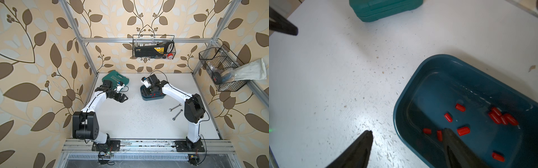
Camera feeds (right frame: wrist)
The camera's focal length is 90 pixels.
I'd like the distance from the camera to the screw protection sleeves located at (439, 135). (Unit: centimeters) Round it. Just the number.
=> 20
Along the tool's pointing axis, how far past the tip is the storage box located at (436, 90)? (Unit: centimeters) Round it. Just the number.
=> 13
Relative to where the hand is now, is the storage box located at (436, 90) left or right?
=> right
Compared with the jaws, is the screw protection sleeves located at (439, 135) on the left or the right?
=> right
